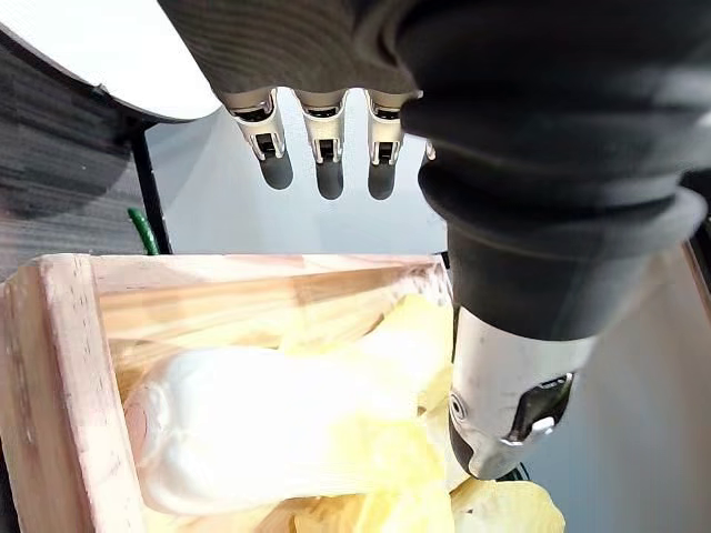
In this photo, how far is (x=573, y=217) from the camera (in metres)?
0.06

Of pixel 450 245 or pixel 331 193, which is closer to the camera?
pixel 450 245

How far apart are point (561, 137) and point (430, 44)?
2.6 cm

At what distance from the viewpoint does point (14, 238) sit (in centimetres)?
64.7

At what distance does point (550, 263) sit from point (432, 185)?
3.0 centimetres

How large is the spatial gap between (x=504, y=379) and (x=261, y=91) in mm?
113

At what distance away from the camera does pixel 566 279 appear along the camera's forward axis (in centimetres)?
7.3

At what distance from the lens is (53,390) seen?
0.12 meters

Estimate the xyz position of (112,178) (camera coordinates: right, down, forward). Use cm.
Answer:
(-59.6, -23.3, 79.6)

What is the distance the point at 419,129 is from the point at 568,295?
4.9 cm

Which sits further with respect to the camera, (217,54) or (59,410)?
(59,410)

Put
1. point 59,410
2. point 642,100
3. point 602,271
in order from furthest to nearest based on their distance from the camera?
point 59,410 → point 602,271 → point 642,100

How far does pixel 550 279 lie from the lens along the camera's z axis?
7.4cm

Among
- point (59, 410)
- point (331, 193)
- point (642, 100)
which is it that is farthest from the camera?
point (331, 193)

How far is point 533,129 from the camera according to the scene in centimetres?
5.2

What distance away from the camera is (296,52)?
0.07 m

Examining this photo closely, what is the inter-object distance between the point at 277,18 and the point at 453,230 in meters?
0.06

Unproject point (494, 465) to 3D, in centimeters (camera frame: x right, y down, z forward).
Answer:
(5.1, 7.5, 13.3)

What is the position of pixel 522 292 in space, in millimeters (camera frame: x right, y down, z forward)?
(37, 4, 79)

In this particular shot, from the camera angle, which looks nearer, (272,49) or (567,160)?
(567,160)

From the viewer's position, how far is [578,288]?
73 millimetres

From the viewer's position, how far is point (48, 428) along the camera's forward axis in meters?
0.12
